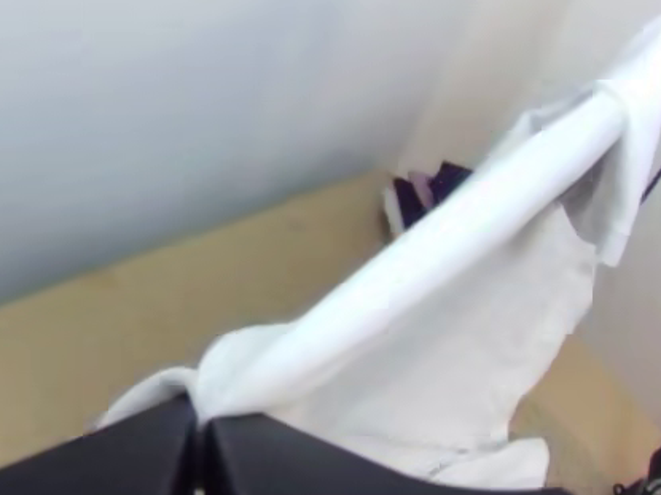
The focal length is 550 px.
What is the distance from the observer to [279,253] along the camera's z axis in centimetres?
71.9

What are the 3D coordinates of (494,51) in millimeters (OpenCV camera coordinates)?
(448, -500, 1332)

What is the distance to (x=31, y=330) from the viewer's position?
47.8 centimetres

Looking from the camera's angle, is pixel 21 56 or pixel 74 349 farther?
pixel 74 349

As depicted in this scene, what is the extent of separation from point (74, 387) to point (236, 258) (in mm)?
277

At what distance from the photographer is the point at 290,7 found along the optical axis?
62.7 centimetres

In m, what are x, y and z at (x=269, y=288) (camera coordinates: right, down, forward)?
(-0.073, 0.050, 0.664)

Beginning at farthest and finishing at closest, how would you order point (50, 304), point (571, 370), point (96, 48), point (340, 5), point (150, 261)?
point (571, 370), point (340, 5), point (150, 261), point (50, 304), point (96, 48)

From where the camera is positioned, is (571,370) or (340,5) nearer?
(340,5)

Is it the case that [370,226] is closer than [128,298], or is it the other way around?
[128,298]

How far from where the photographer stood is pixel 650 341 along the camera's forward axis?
1.94m

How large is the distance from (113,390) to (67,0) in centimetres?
35.8

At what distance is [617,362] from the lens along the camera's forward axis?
2062 millimetres

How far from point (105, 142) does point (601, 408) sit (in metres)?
0.80

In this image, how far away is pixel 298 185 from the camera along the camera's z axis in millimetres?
949

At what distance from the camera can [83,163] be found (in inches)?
20.54

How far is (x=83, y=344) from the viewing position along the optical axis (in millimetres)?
494

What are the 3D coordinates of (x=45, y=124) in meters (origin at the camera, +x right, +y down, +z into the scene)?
(-0.259, -0.118, 0.450)

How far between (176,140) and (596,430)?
28.33 inches

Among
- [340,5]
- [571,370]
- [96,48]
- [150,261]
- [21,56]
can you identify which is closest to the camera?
[21,56]

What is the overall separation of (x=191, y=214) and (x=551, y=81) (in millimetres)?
1608

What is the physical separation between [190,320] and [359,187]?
0.44 metres

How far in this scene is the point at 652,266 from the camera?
6.119 ft
